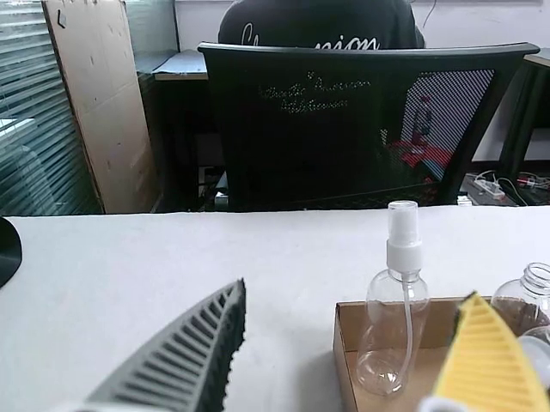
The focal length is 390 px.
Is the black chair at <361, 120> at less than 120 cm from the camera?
yes
